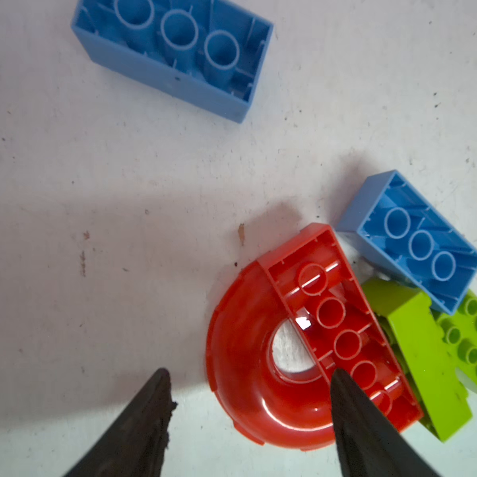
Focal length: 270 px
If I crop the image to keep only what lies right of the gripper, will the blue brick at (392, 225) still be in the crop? Yes.
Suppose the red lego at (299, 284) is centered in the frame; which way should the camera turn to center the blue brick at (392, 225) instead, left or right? Right.
